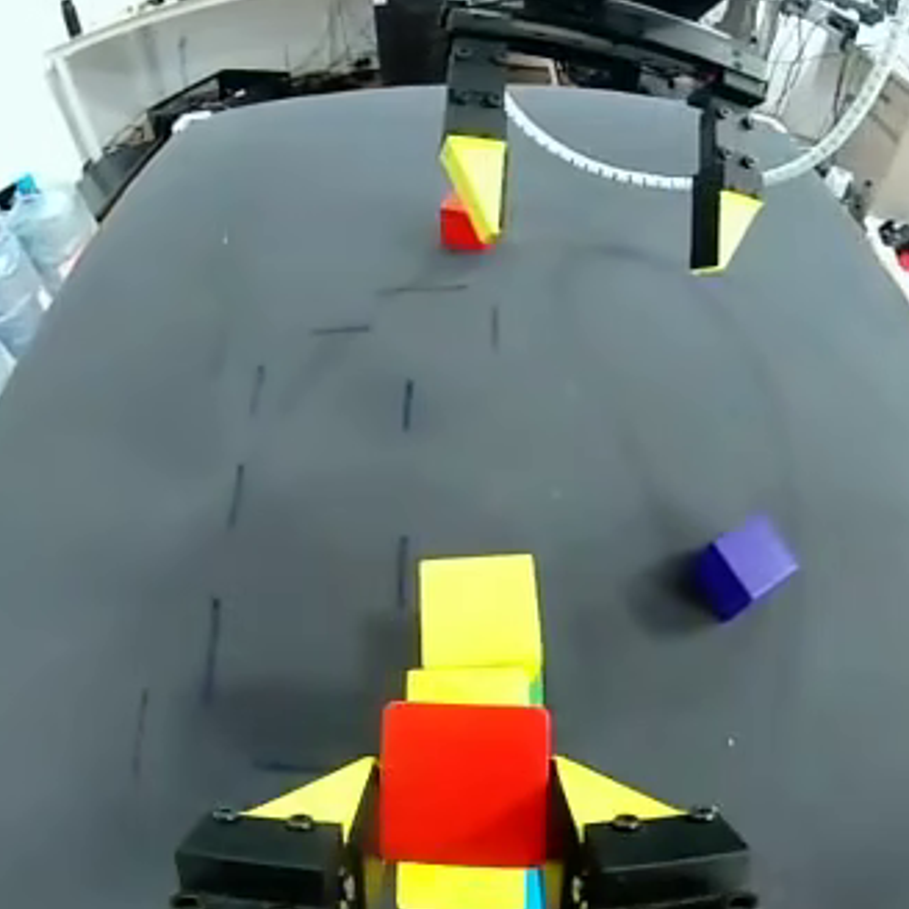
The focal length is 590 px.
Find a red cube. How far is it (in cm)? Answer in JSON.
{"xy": [464, 769], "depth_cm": 9.9}
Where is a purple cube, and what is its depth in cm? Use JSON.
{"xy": [746, 561], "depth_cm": 22.1}
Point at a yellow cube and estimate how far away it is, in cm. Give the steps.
Location: (480, 599)
Opposite edges: (423, 622), (539, 616)
Size in pixels = sqrt((539 - 423)**2 + (622 - 616)**2) = 116 px
True size ~ 3.0 cm
Distance = focal length * true size / size in pixels = 590 * 3.0 / 116 = 15.3 cm
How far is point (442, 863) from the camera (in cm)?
9.4
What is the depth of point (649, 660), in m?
0.235
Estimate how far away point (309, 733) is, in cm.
22.6
